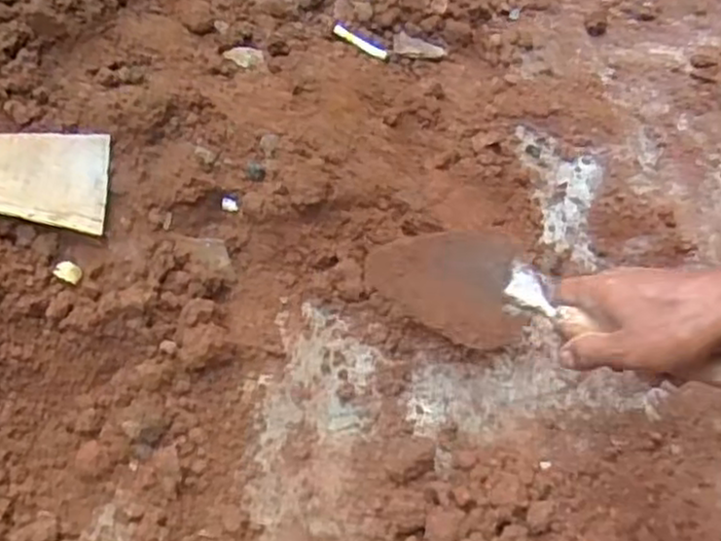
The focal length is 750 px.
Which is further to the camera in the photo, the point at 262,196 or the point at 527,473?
the point at 262,196

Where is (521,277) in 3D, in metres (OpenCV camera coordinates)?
(0.122, 0.003, 0.567)

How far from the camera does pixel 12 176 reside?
2.048 ft

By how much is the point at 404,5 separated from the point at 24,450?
1.904 ft

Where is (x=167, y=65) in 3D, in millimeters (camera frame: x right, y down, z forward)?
(-192, -209, 747)

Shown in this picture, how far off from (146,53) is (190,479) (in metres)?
0.424

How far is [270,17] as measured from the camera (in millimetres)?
821

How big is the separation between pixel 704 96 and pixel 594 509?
478 millimetres

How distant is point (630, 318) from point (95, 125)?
46.7 centimetres

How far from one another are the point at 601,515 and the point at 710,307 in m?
0.189

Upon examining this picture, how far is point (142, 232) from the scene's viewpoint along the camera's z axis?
2.145 feet

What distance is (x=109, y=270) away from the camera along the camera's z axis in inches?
25.12

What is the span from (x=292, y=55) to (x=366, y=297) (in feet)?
0.953

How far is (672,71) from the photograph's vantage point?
81.5cm

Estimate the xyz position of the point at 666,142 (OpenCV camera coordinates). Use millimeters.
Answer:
(317, -134, 756)

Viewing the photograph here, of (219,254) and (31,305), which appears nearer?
(31,305)

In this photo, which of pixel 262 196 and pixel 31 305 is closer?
pixel 31 305

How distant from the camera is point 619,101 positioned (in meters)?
0.795

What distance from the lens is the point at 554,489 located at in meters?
0.557

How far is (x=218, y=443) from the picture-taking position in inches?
23.05

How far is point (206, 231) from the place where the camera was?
659 mm
